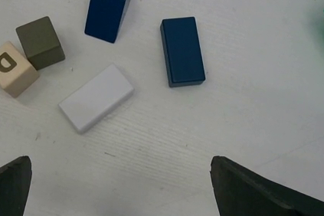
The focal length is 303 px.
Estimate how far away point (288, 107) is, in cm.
26.7
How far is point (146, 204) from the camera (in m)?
0.25
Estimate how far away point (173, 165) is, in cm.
25.4
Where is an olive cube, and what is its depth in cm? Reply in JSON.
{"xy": [40, 42], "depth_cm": 23.8}
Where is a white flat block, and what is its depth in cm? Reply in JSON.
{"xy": [97, 96], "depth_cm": 25.1}
